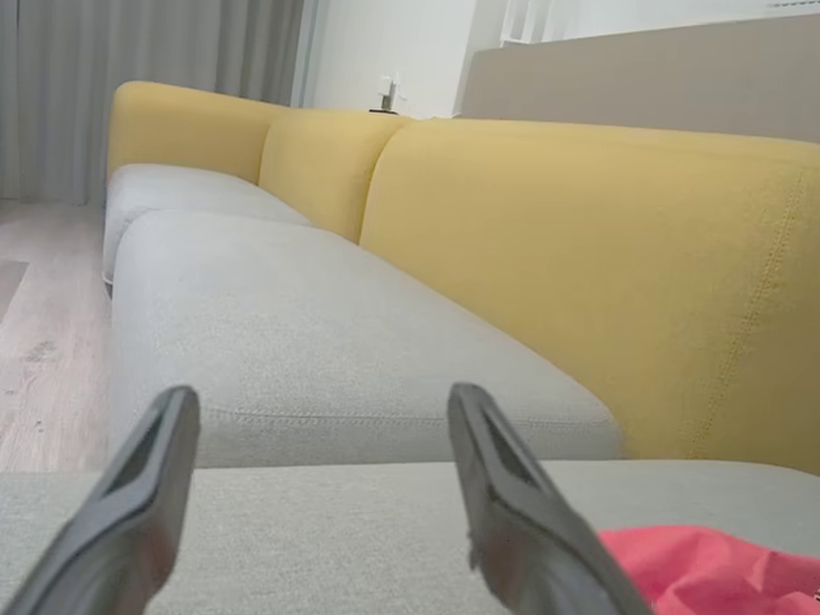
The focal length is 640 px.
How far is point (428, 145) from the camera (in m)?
1.40
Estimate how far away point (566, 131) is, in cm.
105.9
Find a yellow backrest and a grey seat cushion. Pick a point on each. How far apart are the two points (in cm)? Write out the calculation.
Yellow backrest: pixel (699, 263), depth ≈ 73.4 cm
Grey seat cushion: pixel (321, 350), depth ≈ 70.4 cm
Difference across the image ≈ 45.0 cm
Depth difference = 73.4 − 70.4 = 3.0 cm
Distance = √(difference across the image² + depth difference²) = √(45.0² + 3.0²) = 45.1 cm
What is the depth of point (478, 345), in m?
0.84
